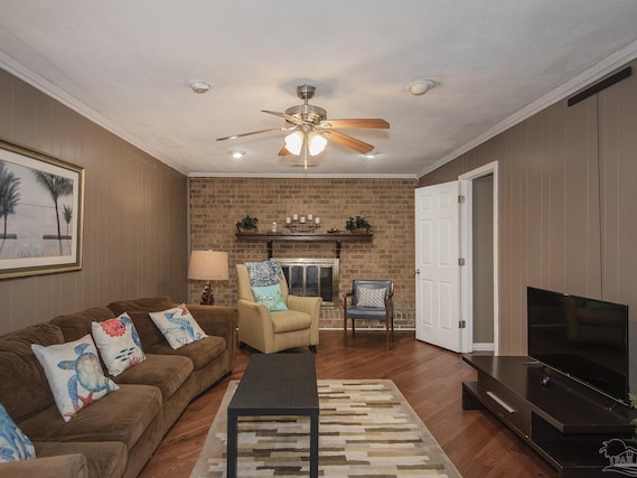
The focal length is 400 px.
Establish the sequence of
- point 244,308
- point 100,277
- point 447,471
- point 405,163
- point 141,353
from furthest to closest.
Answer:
1. point 405,163
2. point 244,308
3. point 100,277
4. point 141,353
5. point 447,471

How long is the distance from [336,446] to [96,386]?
1.50 m

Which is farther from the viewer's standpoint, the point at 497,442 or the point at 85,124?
the point at 85,124

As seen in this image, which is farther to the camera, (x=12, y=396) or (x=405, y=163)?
(x=405, y=163)

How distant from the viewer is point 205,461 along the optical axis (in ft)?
7.77

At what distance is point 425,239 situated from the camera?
5.41 m

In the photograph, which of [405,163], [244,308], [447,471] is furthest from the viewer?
[405,163]

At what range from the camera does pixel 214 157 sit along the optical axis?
5.06 metres

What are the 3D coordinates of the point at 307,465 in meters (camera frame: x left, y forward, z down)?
(0.07, 2.35, 1.34)

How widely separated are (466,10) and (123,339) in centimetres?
289

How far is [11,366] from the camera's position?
1917 mm

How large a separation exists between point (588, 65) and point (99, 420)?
11.5 feet

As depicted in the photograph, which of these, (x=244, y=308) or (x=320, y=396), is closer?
(x=320, y=396)

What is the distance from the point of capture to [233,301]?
20.4ft

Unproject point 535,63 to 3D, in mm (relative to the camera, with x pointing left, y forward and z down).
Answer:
(-1348, 2516, -1093)

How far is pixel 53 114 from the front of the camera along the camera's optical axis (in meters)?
2.80

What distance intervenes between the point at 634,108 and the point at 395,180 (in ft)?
13.5

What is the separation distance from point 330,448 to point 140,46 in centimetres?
268

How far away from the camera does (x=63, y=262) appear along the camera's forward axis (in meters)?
2.88

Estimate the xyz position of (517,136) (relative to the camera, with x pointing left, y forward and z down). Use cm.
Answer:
(-176, 358, -91)

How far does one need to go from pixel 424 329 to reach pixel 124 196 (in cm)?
404

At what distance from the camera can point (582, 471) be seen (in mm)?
2087

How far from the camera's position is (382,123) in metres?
2.65
